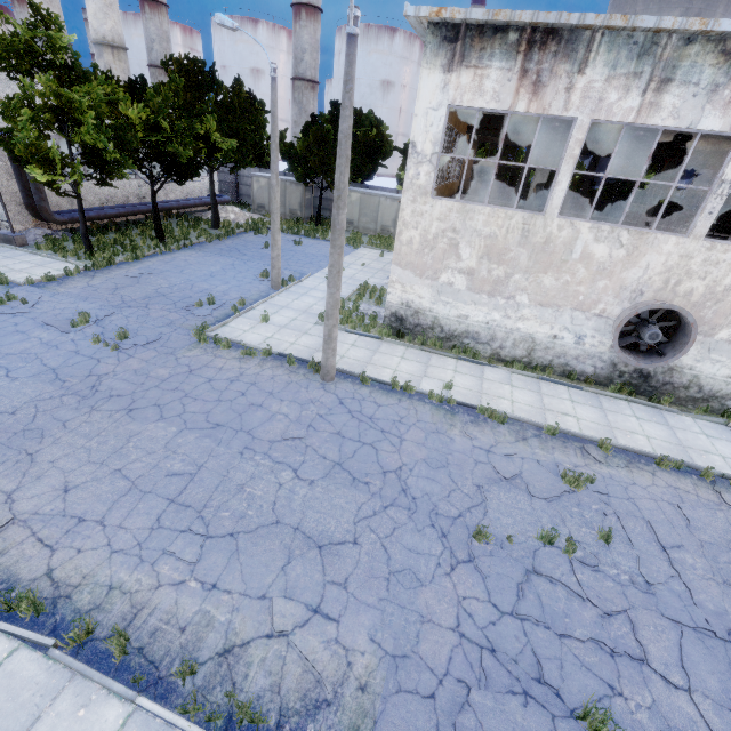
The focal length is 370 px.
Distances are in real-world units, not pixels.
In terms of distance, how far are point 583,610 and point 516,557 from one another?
4.12 feet

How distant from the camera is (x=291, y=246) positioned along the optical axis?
1038 inches

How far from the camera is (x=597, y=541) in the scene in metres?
7.72

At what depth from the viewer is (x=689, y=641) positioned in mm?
6191

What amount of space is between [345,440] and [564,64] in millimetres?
11817

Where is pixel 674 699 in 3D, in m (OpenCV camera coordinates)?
(4.64, 5.02, 5.49)

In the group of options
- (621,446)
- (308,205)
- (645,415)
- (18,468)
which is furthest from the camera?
(308,205)

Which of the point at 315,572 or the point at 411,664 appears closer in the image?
the point at 411,664

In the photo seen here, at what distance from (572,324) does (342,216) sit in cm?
906

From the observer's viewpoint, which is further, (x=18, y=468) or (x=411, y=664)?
(x=18, y=468)

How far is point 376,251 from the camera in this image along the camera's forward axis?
27.8 meters

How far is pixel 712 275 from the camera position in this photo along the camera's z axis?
11.1 m

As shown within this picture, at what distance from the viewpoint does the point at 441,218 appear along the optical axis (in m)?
12.7

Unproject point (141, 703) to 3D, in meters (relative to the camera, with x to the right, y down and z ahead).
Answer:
(-2.88, 4.33, 4.69)

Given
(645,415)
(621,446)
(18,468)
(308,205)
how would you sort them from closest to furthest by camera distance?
(18,468) < (621,446) < (645,415) < (308,205)

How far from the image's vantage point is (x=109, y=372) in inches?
428

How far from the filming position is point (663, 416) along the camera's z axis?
1230 cm

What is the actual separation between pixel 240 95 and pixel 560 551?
29737mm

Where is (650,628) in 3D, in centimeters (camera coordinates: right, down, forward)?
(491, 454, 630)

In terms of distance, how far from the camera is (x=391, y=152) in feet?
118

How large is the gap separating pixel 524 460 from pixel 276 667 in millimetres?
7238

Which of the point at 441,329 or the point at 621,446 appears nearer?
the point at 621,446

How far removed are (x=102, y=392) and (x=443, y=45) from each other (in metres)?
13.8
